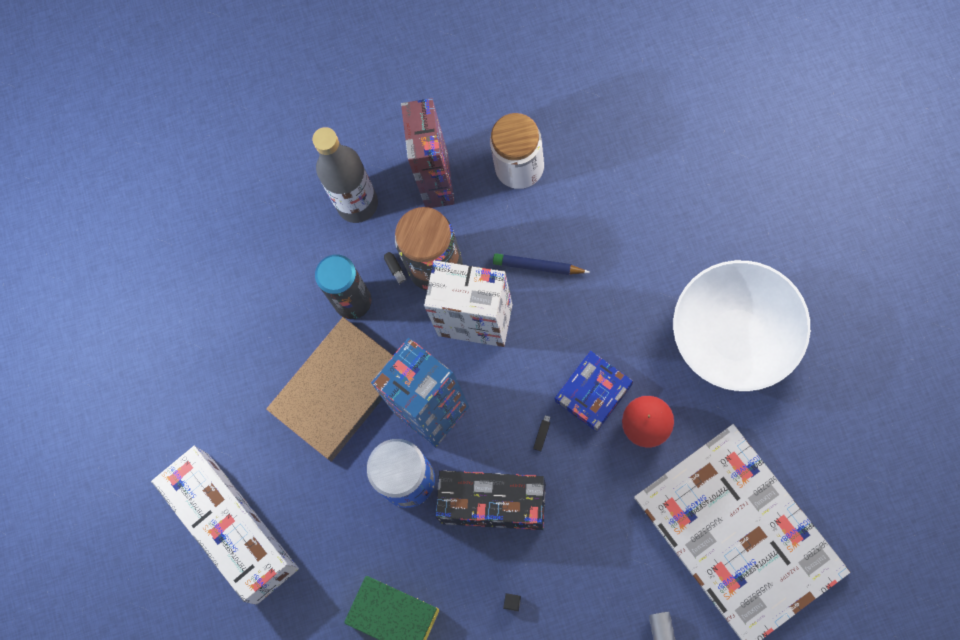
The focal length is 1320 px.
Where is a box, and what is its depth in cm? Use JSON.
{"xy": [593, 391], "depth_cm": 174.0}
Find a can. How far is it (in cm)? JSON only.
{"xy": [400, 473], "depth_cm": 164.8}
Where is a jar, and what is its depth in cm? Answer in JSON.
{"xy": [517, 150], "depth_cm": 174.0}
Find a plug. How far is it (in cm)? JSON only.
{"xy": [542, 434], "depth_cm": 175.1}
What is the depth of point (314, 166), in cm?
188.6
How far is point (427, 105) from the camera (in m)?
1.70
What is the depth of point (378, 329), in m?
1.81
